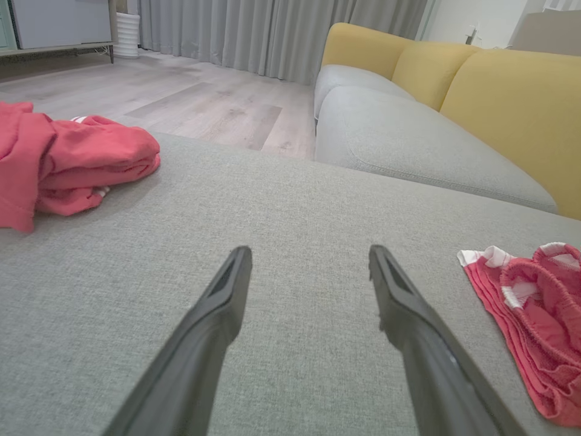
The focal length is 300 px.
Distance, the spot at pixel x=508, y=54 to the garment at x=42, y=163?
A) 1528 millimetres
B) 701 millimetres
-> A
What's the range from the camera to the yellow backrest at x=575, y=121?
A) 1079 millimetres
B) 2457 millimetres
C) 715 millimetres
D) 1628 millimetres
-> C
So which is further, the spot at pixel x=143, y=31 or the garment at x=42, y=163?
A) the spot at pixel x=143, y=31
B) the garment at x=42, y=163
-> A
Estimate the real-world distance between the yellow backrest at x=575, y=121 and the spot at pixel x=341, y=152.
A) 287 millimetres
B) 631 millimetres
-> B
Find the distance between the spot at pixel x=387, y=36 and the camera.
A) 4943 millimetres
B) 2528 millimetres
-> B
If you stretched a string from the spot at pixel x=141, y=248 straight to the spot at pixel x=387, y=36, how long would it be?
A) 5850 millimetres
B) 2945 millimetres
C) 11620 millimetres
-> B
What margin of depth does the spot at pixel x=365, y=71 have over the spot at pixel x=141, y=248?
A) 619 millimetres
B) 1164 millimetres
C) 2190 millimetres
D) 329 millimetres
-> C
